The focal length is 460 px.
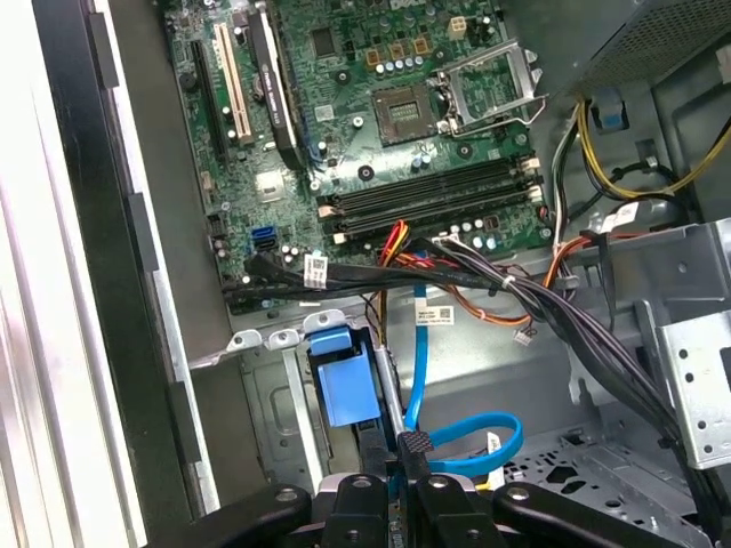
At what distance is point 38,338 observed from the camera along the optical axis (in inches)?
13.48

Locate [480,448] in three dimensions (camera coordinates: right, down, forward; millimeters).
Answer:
(88, 126, 337)

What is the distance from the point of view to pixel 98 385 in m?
0.341

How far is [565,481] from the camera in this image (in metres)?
0.285

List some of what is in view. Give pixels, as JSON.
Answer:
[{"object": "glossy blue flat cable", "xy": [480, 465]}]

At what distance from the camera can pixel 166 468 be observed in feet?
0.553

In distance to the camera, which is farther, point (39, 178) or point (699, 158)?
point (39, 178)

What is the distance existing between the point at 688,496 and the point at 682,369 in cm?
9.9

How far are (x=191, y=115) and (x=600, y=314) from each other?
0.313m

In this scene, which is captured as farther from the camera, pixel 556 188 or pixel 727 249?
pixel 556 188

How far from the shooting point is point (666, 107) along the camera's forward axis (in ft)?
1.120

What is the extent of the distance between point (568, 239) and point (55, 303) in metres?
0.393

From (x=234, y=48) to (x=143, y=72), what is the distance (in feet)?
0.333

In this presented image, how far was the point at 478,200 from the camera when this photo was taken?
0.321 m

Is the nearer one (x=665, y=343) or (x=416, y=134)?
(x=665, y=343)

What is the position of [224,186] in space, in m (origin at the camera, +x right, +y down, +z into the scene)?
(-0.101, -0.068, 0.332)

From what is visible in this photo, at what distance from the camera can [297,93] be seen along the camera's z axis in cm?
31.9

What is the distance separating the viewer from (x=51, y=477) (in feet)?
1.110
